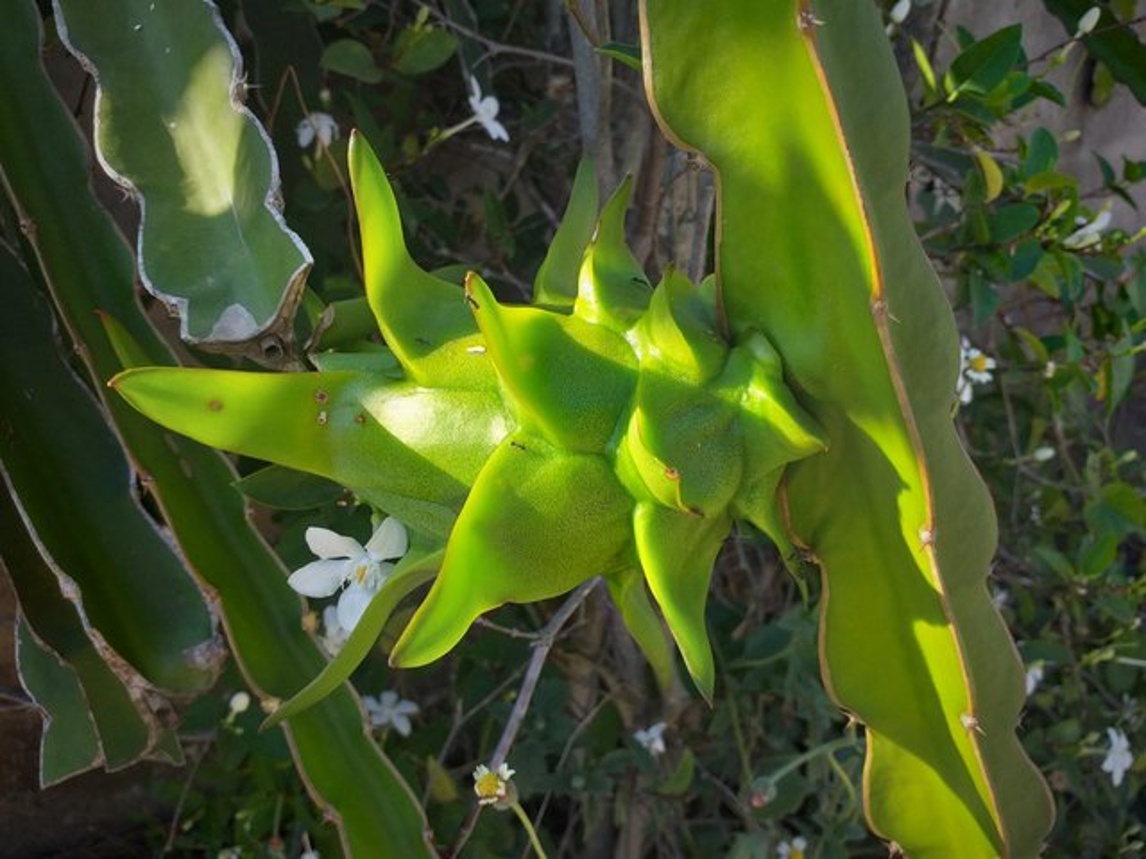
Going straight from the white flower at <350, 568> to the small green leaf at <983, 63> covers 10 inches.
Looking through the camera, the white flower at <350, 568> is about 16 inches away.
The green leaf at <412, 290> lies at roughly 14 inches from the camera.
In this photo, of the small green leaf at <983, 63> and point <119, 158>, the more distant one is the small green leaf at <983, 63>.
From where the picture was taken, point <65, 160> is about 17 inches away.
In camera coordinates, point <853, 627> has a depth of 14 inches.
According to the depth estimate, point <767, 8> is 12 inches from the camera.
